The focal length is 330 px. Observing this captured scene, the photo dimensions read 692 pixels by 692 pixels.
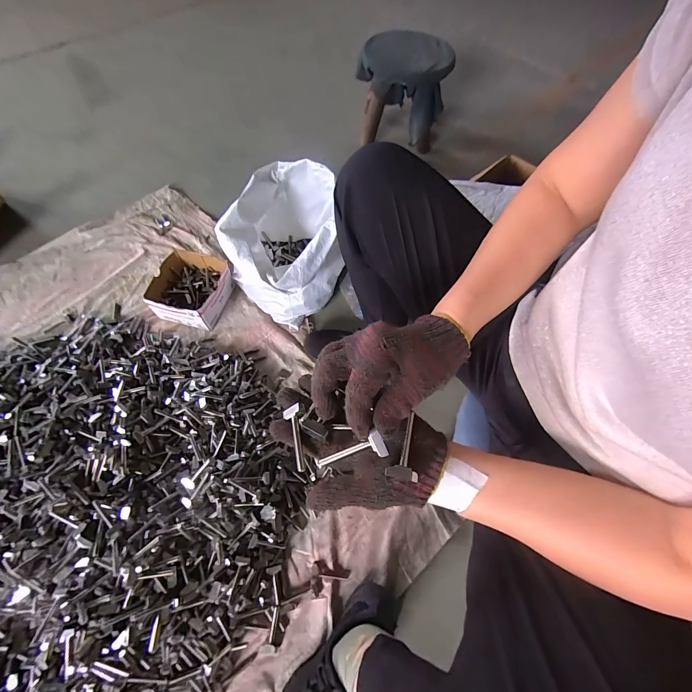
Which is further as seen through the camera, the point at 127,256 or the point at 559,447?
the point at 127,256

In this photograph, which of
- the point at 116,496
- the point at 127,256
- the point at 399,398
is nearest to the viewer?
the point at 399,398

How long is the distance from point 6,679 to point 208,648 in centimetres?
26.5

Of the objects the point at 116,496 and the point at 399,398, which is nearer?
the point at 399,398

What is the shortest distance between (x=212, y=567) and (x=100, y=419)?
33.0cm

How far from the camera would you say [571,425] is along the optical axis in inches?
10.98

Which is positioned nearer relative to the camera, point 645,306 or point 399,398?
point 645,306

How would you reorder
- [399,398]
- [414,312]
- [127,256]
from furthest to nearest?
1. [127,256]
2. [414,312]
3. [399,398]

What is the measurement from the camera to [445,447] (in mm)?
293

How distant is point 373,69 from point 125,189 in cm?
86.7

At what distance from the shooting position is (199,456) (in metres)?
0.576

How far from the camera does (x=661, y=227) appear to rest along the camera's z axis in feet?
0.552

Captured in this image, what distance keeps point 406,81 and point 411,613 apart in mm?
1288

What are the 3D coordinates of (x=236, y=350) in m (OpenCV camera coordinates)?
(-0.245, 0.010, 0.726)

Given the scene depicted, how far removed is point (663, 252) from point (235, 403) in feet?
2.005

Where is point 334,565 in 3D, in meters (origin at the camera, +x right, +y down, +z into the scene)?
(-0.019, 0.371, 0.550)

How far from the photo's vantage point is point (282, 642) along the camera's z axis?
0.503m

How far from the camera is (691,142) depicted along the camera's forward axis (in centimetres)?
15.9

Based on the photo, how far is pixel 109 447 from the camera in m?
0.557

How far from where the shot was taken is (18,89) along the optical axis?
100.6 cm

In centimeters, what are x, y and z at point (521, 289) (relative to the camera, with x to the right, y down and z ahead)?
(17.4, -5.6, 32.3)

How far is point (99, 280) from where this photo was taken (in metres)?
0.802

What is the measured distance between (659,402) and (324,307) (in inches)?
26.30
